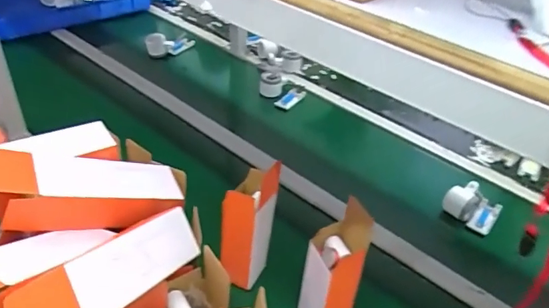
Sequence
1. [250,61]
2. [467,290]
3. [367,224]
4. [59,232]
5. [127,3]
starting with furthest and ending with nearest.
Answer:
[127,3] → [250,61] → [467,290] → [367,224] → [59,232]

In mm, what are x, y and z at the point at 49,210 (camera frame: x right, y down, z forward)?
(-252, 63, 533)

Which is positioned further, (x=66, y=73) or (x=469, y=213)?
(x=66, y=73)

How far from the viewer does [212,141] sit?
3.773 ft

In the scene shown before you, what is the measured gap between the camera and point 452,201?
0.926 meters

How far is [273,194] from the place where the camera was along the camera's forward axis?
71.6 cm

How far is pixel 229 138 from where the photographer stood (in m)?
1.132

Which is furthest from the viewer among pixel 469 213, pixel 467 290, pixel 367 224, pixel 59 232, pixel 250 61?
pixel 250 61

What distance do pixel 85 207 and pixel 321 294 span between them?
1.121ft

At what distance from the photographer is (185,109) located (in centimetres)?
122.4

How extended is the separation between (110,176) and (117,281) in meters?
0.202

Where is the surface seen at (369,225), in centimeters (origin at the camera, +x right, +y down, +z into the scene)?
(12.8, 9.7, 63.7)

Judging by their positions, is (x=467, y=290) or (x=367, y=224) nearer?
(x=367, y=224)

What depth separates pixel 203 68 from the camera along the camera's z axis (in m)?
1.553

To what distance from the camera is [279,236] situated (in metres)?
1.022

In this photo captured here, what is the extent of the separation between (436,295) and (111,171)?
56.7 cm

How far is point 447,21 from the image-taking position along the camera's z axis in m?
0.357

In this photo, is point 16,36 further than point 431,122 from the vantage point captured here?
Yes

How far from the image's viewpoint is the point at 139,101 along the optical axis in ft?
4.362

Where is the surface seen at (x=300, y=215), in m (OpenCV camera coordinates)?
(0.056, 0.129, 0.992)

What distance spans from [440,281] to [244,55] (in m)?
0.901

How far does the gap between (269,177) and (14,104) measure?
68.4 centimetres

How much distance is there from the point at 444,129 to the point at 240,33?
648 mm
